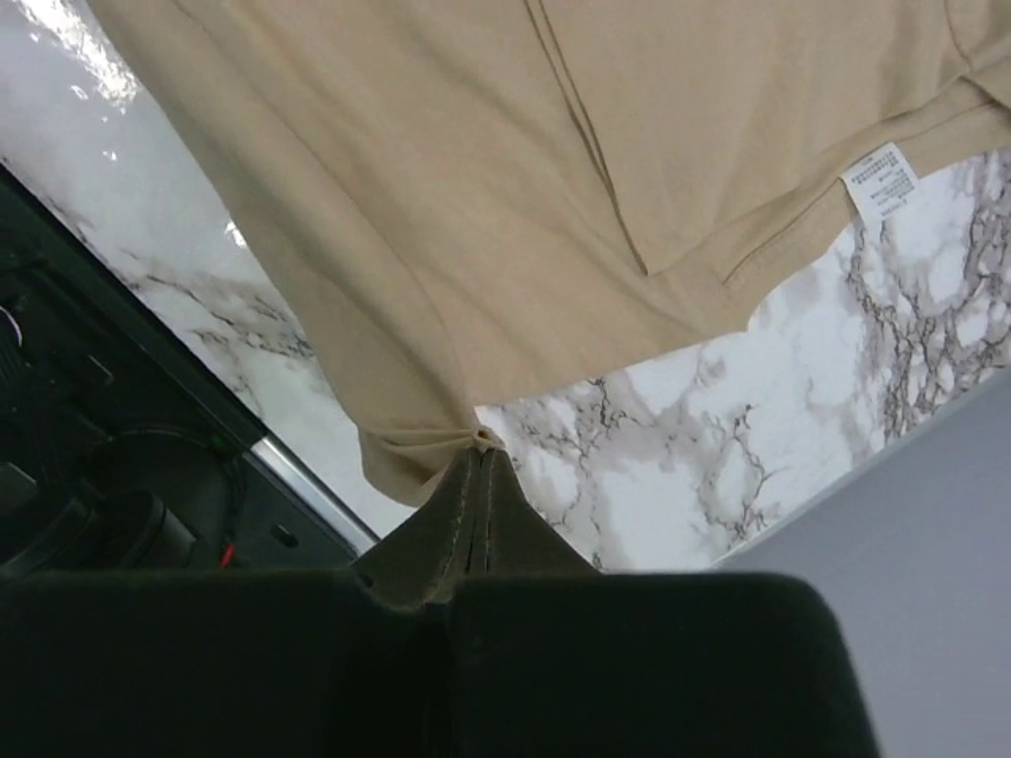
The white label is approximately 0.03 m in width.
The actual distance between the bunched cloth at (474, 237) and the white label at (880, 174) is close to 0.20 m.
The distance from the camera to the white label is 0.29 m.
